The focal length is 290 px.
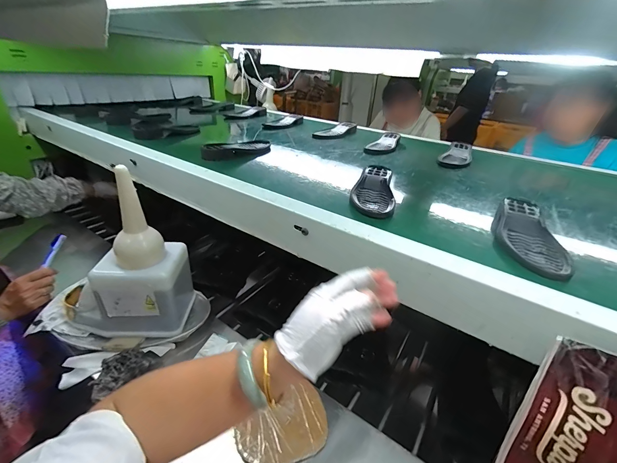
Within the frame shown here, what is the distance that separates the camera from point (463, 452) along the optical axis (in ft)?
1.699

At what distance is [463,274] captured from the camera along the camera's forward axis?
1.129 feet

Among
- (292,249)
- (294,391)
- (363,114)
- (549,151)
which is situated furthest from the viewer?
(363,114)

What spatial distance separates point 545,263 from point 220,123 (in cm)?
170.6

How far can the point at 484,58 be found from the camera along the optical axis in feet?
3.157

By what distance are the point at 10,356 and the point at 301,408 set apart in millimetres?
821

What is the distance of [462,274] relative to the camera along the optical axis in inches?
13.56

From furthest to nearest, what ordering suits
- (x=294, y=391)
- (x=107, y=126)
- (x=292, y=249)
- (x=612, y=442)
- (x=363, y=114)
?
(x=363, y=114), (x=107, y=126), (x=294, y=391), (x=292, y=249), (x=612, y=442)

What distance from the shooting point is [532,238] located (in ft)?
1.434

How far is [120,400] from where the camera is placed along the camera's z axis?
11.89 inches

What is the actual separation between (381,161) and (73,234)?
114.9 centimetres

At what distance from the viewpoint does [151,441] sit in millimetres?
300

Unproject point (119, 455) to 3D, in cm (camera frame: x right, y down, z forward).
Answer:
(-16.7, 19.8, 25.6)

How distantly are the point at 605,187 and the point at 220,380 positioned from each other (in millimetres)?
930

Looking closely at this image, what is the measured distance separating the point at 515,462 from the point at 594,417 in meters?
0.107

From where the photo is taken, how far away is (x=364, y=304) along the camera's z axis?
0.292 meters

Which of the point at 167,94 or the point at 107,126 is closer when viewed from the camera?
the point at 107,126

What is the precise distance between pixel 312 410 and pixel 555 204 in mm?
616

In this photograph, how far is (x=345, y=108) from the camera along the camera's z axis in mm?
2259

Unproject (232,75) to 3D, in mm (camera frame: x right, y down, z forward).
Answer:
(-461, -939, 1746)

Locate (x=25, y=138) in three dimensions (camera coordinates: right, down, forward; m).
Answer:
(-1.032, -0.339, 1.055)
